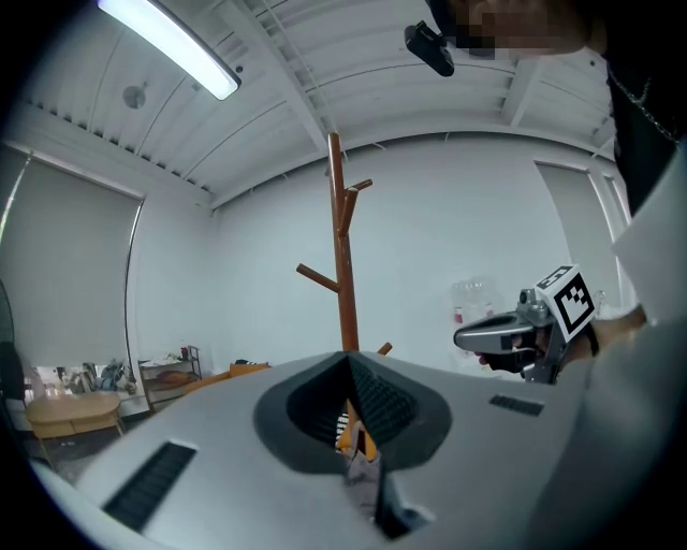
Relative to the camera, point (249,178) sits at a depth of 1.58 m.
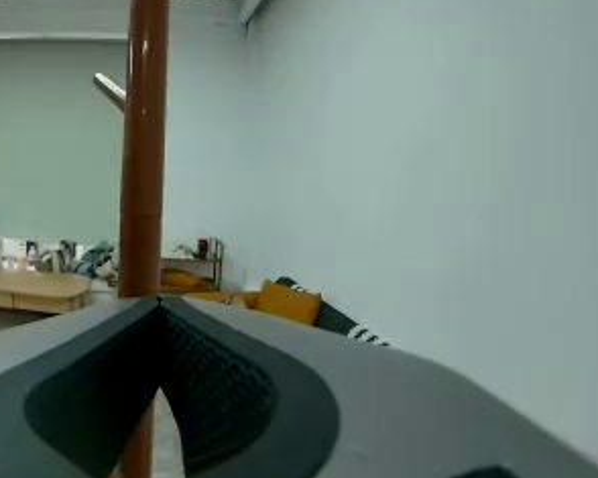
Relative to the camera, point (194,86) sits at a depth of 2.13 m.
